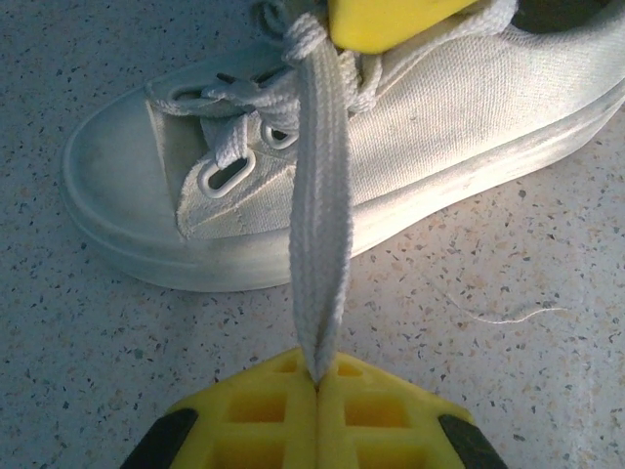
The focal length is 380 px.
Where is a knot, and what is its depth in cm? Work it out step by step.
Location: (307, 33)
Edge pixels: (282, 57), (319, 21)
Span in the image = √((319 - 282)² + (57 - 21)²) = 52 px
Actual span ≈ 1.3 cm
Distance = focal length × actual span / span in the image = 380 × 1.3 / 52 = 9.5 cm
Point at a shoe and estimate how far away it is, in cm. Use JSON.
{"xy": [179, 178], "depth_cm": 14.1}
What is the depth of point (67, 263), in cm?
18.9
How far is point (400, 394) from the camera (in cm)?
7.0
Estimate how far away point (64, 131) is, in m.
0.210
